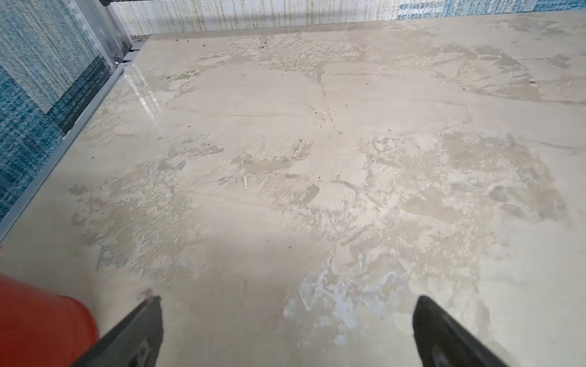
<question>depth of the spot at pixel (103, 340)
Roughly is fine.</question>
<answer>7 cm</answer>
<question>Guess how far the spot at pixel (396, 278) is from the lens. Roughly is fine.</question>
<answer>17 cm</answer>
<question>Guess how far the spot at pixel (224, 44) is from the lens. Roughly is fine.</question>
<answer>34 cm</answer>
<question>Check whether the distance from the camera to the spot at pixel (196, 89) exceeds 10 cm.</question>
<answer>Yep</answer>
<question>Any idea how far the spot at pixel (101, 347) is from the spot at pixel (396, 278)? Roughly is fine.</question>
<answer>15 cm</answer>
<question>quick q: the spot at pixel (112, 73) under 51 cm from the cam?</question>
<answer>Yep</answer>
